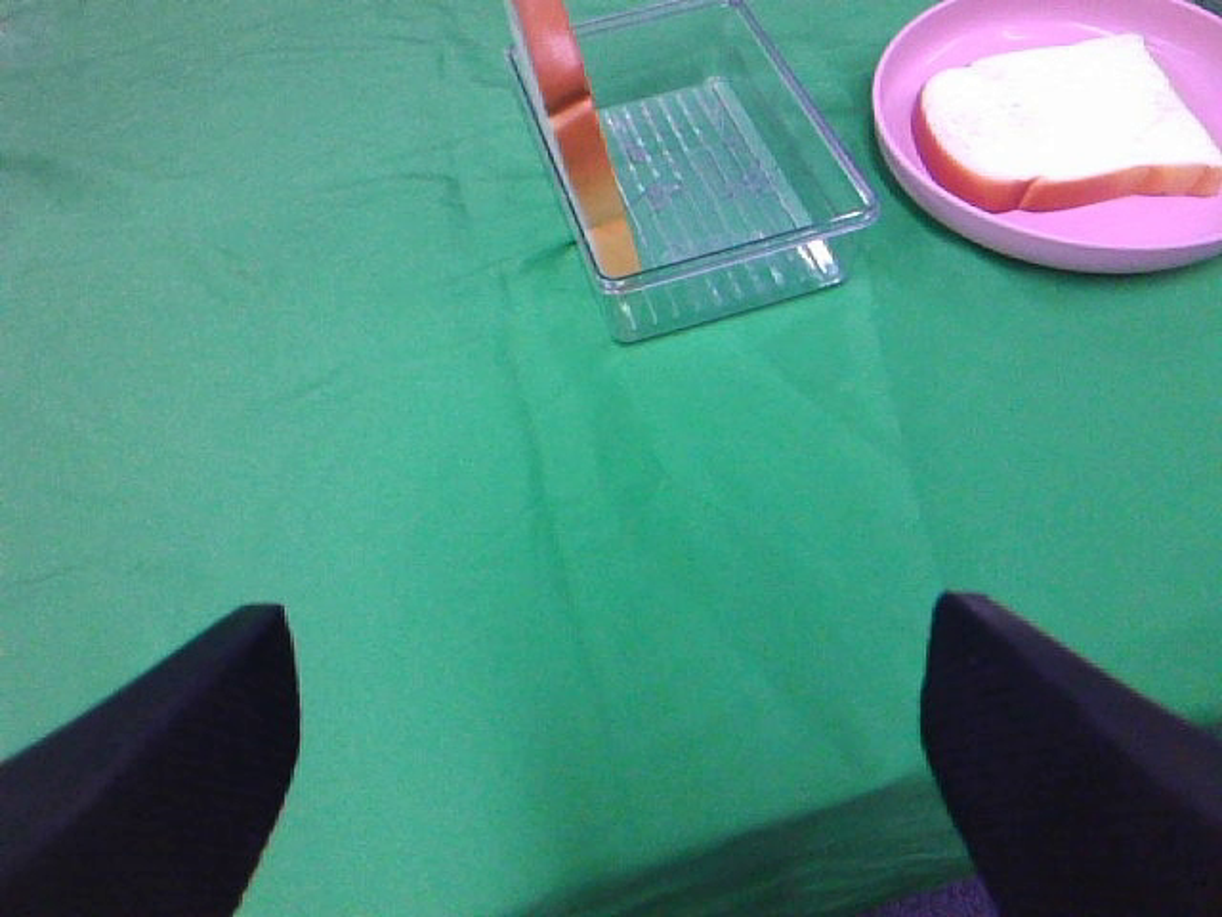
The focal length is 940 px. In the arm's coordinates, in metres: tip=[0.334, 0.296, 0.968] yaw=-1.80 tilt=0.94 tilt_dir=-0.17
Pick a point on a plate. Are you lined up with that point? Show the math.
Plate: pixel (1127, 234)
Where the gripper would land if lowered straight down: (648, 891)
Offset right in the picture ≈ 0.238 m
Offset up in the picture ≈ 0.283 m
Picture right, in the arm's axes = (cos(yaw), sin(yaw)) = (cos(-1.80), sin(-1.80)) = (-0.227, -0.974)
Picture up, in the arm's axes = (-sin(yaw), cos(yaw)) = (0.974, -0.227)
Move = offset right × picture right + offset up × picture up = 0.238 × (-0.227, -0.974) + 0.283 × (0.974, -0.227) = (0.222, -0.296) m
New position = tip + move = (0.334, 0.296) + (0.222, -0.296) = (0.556, 0.000) m
Distance to move = √(0.222² + (-0.296)²) = 0.370 m
Lined up (within 0.02 m)? 0.370 ≥ 0.02, so no
